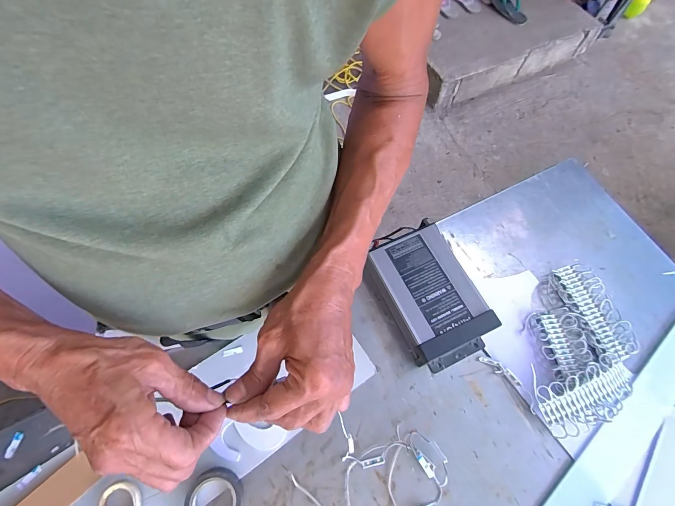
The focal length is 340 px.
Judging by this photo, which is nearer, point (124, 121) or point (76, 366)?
point (124, 121)

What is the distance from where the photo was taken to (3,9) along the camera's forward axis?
0.416 feet

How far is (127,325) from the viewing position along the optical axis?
0.913ft

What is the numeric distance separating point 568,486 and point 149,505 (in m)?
0.48

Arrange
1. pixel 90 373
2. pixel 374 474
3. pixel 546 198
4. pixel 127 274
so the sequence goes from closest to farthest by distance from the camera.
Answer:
pixel 90 373 < pixel 127 274 < pixel 374 474 < pixel 546 198

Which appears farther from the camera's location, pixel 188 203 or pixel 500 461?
pixel 500 461

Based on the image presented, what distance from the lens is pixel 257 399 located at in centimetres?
25.5

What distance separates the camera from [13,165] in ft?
0.59

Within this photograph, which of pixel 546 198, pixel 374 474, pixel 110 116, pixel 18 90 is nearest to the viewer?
pixel 18 90

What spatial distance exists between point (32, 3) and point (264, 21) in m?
0.09

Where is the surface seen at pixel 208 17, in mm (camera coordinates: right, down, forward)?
(-59, -107, 155)

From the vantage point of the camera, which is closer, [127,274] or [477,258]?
[127,274]

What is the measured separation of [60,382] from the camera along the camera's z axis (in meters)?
0.22

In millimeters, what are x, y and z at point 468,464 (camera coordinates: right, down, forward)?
(158, 255, 413)

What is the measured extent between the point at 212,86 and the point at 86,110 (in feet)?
0.20

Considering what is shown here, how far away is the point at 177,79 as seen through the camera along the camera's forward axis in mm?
170

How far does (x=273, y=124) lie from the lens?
0.23 m

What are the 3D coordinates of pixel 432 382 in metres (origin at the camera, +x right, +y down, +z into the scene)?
(0.124, 0.170, 0.447)

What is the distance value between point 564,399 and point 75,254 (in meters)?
0.53

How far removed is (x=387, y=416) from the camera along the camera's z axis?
16.86 inches

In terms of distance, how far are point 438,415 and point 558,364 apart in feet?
0.58

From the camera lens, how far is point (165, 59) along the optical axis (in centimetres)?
16.0

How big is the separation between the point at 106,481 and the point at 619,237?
2.569ft
